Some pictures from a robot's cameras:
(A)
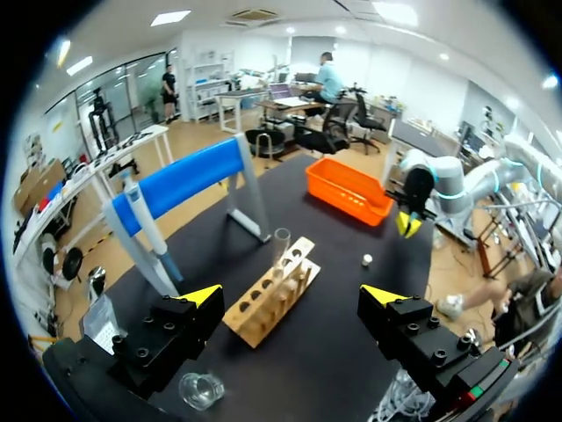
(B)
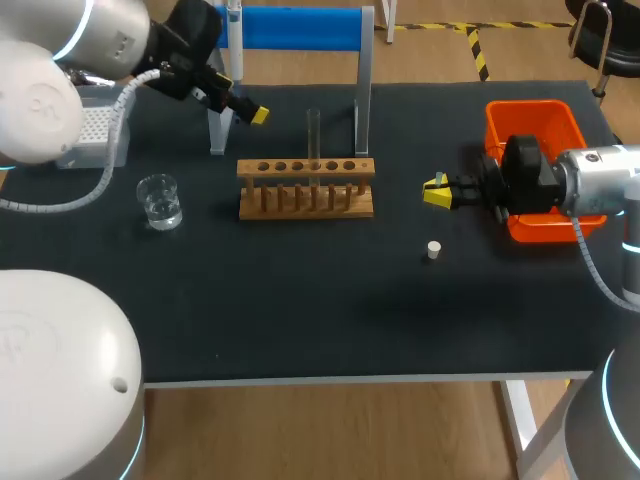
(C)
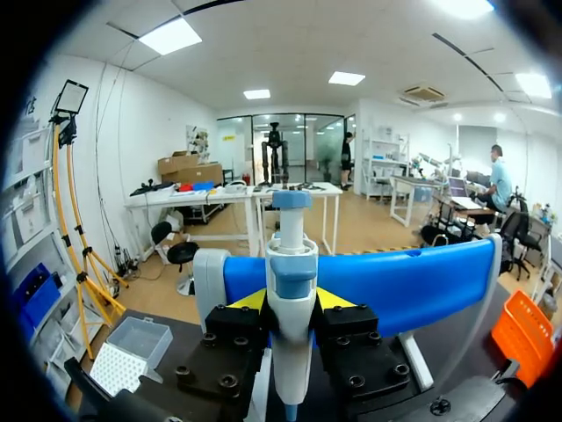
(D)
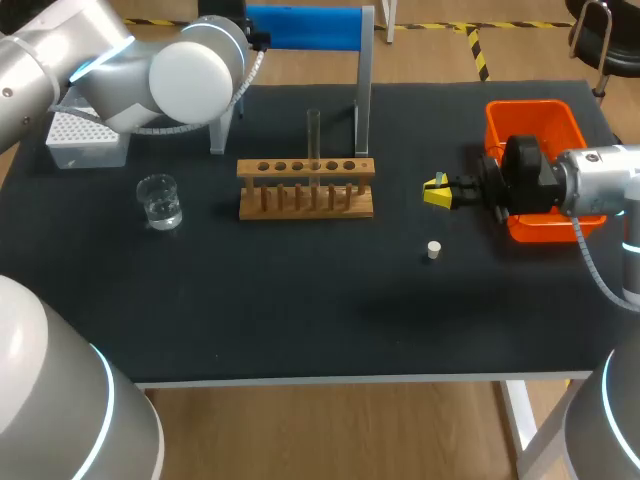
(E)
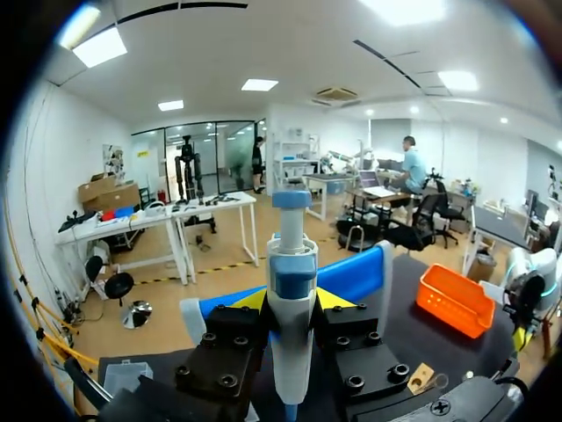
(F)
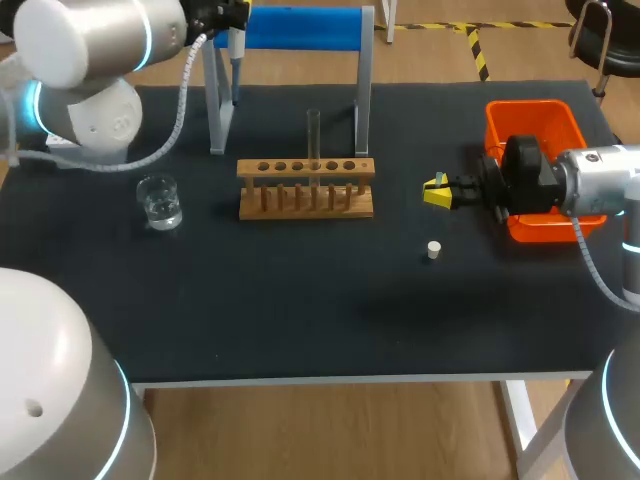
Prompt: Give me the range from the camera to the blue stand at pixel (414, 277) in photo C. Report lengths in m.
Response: 0.11 meters

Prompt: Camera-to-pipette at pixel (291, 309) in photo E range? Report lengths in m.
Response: 0.09 meters

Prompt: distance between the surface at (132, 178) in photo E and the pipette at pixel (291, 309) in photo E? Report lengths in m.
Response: 6.03 meters

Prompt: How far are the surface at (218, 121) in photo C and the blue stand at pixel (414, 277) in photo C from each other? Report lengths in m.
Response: 6.17 meters

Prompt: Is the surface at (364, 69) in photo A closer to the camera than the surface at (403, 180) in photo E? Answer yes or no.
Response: no

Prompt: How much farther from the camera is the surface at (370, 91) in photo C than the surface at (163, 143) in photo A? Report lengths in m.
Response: 0.47 meters

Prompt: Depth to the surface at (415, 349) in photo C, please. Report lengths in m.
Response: 0.23 meters

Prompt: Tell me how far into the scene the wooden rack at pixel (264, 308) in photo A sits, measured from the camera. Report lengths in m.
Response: 0.31 meters

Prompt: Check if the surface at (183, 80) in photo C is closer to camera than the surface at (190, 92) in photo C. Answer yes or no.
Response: yes

